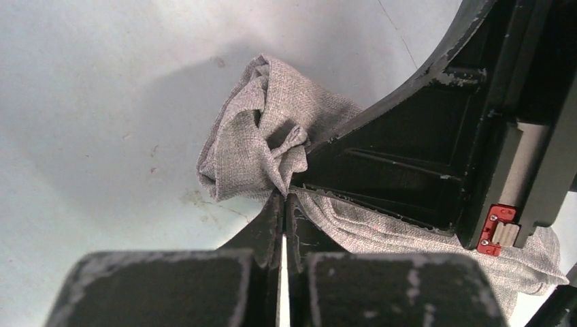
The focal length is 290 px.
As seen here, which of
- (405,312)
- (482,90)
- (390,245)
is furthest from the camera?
(390,245)

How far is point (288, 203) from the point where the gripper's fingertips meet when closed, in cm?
2.5

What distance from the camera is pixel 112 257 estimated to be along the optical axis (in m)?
0.034

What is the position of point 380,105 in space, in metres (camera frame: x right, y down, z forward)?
(0.041, -0.027, 0.133)

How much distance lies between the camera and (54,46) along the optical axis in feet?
0.406

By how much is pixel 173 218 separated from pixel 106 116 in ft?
0.187

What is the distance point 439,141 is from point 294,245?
7.6 centimetres

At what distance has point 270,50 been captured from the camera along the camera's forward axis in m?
0.161

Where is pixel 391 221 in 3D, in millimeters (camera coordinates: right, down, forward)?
(61, 34, 175)

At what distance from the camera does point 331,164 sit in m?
0.138

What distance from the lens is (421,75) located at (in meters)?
0.124

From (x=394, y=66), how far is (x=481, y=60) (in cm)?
9.6

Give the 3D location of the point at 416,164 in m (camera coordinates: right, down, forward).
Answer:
(0.053, 0.000, 0.122)

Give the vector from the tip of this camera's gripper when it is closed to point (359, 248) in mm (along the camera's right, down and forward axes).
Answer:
(45, 35, 32)

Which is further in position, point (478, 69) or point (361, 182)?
point (361, 182)

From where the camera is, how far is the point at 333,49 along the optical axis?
0.578 feet

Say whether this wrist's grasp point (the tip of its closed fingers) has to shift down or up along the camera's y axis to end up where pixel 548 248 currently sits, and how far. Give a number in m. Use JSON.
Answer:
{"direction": "down", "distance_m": 0.044}

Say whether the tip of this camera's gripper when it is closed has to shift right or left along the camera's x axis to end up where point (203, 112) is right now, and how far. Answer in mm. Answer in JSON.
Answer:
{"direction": "left", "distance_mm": 43}

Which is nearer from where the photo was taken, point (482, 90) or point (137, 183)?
point (482, 90)

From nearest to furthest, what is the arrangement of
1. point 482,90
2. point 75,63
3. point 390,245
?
1. point 482,90
2. point 75,63
3. point 390,245

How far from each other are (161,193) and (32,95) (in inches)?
2.61

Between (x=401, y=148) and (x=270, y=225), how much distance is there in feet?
0.217

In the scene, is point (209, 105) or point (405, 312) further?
point (209, 105)

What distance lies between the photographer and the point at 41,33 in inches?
4.80

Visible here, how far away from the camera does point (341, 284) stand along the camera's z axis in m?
0.032

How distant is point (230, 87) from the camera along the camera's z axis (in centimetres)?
15.4
